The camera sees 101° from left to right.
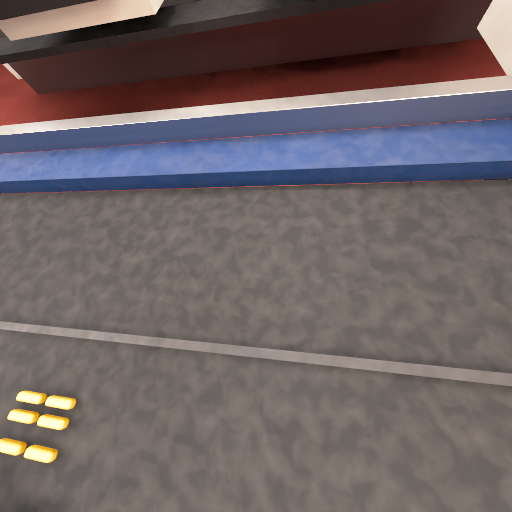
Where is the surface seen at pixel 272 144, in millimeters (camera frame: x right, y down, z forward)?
(55, -371, 703)

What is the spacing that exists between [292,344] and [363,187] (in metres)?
0.521

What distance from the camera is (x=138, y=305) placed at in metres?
0.616

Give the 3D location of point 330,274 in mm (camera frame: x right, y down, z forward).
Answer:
(201, 50, 570)

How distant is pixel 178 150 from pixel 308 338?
2.459ft

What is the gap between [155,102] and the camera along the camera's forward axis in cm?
259.9

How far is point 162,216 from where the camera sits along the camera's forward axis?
29.06 inches

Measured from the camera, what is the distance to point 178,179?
2.414 ft

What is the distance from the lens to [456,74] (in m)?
2.028

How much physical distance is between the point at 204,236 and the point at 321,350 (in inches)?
18.32

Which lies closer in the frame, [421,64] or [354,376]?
[354,376]

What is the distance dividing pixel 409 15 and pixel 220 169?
3.003m

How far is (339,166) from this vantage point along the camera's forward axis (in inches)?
24.61

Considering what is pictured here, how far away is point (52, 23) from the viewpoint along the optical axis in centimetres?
159.5

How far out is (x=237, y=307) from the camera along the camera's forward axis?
22.48 inches

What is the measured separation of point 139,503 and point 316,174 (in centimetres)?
90.4

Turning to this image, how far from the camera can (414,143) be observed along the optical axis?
619 millimetres

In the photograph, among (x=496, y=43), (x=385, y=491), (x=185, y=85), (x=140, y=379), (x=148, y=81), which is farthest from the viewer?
(x=148, y=81)

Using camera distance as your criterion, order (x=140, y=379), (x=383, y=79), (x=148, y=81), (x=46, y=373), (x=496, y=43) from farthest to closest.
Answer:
(x=148, y=81)
(x=383, y=79)
(x=496, y=43)
(x=46, y=373)
(x=140, y=379)

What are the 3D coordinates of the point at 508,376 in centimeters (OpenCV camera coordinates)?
(50.6, 24.1, 42.3)

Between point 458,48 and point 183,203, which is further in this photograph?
point 458,48

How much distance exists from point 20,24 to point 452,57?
12.559 feet

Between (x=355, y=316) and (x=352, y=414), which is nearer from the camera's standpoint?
(x=352, y=414)
